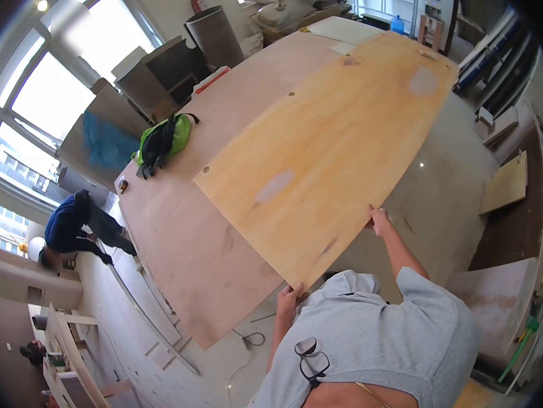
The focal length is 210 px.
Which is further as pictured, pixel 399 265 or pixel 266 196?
pixel 266 196

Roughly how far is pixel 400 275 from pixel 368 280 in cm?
21.8

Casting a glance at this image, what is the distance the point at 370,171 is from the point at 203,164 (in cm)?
74.0

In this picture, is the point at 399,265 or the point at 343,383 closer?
the point at 343,383

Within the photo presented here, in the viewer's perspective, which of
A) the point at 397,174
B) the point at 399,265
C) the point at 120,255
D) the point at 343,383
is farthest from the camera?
the point at 120,255

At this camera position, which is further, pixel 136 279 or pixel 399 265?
pixel 136 279

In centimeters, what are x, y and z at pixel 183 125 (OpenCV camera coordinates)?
(-48.9, -44.3, 103.7)

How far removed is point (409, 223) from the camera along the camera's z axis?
1.371 metres

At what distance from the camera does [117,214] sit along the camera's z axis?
2.265 metres

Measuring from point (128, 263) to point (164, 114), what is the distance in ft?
4.954

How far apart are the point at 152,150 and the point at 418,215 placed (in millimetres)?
1940

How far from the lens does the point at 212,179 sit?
0.903 metres

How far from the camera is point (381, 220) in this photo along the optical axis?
0.585 m

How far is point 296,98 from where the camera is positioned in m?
0.936

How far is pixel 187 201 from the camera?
0.901 m

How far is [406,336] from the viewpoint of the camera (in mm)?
165

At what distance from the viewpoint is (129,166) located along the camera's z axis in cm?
112.7

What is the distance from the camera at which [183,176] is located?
95.9 centimetres

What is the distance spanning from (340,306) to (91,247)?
11.581 feet

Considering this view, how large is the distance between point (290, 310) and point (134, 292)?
1.768m

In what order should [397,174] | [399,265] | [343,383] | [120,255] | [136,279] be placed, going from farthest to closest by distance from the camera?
[120,255] → [136,279] → [397,174] → [399,265] → [343,383]

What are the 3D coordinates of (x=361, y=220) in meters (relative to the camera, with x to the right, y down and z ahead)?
(0.317, 0.054, 0.684)

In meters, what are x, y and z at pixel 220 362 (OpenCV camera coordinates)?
(-0.410, 1.255, 1.273)
